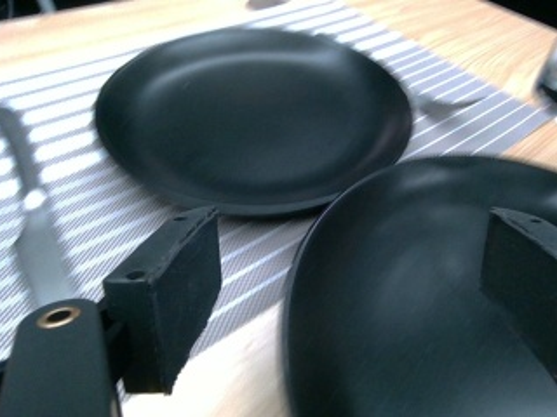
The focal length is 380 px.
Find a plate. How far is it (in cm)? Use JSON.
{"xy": [251, 117], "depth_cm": 27.3}
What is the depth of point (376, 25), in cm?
41.4
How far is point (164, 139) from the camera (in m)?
0.248
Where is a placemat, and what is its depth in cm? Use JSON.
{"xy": [108, 212], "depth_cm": 21.8}
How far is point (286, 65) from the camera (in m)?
0.319
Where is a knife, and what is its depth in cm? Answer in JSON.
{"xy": [37, 244], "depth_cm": 19.5}
